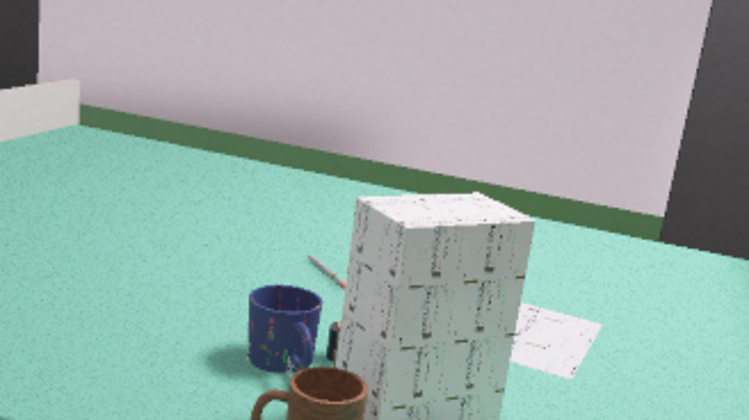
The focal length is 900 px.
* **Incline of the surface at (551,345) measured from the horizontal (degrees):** 0
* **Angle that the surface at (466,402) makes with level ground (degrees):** 90
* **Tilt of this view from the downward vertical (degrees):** 74
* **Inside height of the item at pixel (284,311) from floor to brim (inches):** 2.9
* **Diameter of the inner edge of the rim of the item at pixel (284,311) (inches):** 3.1
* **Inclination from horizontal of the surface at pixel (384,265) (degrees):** 90
